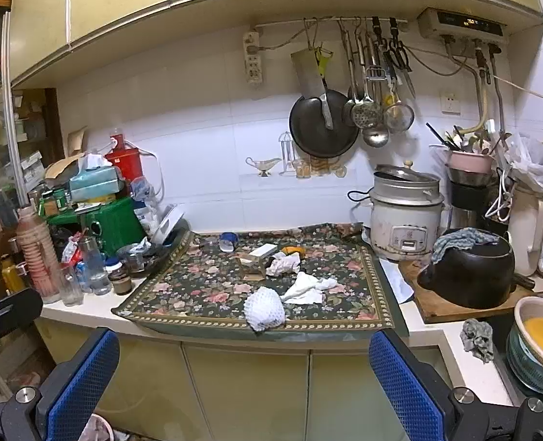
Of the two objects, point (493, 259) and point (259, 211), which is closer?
point (493, 259)

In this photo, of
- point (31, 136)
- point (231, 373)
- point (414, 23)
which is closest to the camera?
point (231, 373)

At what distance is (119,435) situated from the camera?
937mm

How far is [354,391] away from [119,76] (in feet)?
4.596

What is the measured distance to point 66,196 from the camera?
37.42 inches

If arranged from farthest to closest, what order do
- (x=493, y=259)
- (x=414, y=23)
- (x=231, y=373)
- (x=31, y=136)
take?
(x=31, y=136)
(x=414, y=23)
(x=231, y=373)
(x=493, y=259)

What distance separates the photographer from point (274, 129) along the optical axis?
103.2 centimetres

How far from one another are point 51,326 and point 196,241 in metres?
0.650

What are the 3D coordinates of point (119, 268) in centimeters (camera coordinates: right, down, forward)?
(-48.0, 14.5, 84.4)

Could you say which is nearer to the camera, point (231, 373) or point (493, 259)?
point (493, 259)

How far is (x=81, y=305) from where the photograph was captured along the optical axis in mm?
753

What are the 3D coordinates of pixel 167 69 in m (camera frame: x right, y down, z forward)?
(-0.384, -0.598, 0.998)

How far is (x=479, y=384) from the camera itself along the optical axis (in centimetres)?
38.3

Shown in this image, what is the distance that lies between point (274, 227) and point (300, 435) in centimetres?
76.3

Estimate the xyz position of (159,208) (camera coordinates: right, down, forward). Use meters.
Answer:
(-0.434, -0.053, 1.100)

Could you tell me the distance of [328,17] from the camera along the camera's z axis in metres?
0.815

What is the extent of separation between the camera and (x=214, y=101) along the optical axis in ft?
3.356

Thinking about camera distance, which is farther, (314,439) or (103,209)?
(103,209)

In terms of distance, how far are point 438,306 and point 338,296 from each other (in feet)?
0.854

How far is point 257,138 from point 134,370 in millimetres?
896

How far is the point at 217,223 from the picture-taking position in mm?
1179

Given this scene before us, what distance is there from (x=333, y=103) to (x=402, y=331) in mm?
697

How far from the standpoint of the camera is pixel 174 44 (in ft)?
3.158
